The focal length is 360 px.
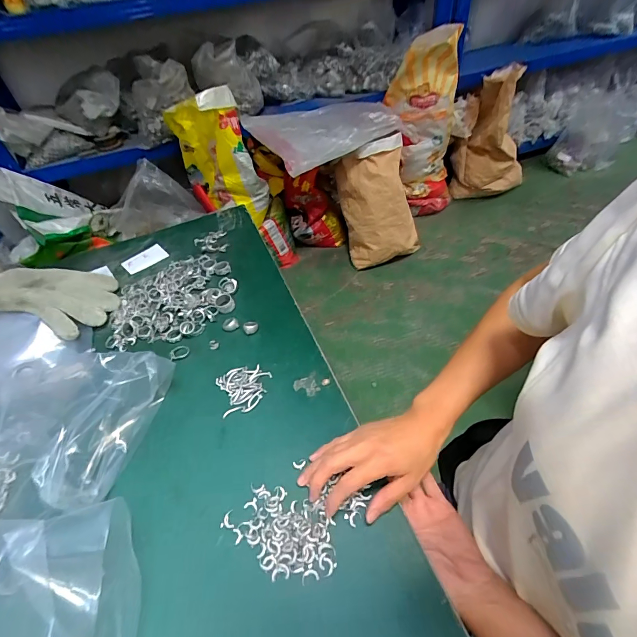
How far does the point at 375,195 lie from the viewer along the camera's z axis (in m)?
1.48

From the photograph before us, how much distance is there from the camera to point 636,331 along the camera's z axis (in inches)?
7.58

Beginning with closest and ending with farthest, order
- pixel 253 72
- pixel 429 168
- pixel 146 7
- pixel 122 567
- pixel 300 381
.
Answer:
pixel 122 567
pixel 300 381
pixel 146 7
pixel 253 72
pixel 429 168

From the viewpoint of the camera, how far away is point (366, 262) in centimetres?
166.2

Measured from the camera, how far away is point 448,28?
1.46 metres

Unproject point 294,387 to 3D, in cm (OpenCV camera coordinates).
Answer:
(-3.0, 8.7, 45.5)

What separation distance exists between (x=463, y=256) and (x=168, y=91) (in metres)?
1.44

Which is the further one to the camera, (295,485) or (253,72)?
(253,72)

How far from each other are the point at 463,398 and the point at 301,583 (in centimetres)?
23.3

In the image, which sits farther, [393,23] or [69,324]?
[393,23]

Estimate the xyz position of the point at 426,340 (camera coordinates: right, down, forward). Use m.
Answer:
(0.419, 0.084, 1.385)

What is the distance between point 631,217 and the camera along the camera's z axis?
0.22 meters

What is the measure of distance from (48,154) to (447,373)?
5.682 feet

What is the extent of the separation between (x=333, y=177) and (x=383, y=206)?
393 mm

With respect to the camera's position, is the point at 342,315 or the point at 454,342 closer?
the point at 454,342

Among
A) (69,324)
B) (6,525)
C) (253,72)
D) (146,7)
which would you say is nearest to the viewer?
(6,525)

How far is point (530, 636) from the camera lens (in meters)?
0.29

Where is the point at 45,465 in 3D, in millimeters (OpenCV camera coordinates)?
(-253, 136, 333)

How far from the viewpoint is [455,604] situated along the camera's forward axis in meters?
0.32

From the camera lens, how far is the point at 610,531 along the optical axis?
18.4 cm

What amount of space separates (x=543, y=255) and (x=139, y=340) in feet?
5.55

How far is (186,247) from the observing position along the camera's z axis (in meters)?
0.68

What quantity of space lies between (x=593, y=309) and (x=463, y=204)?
76.84 inches
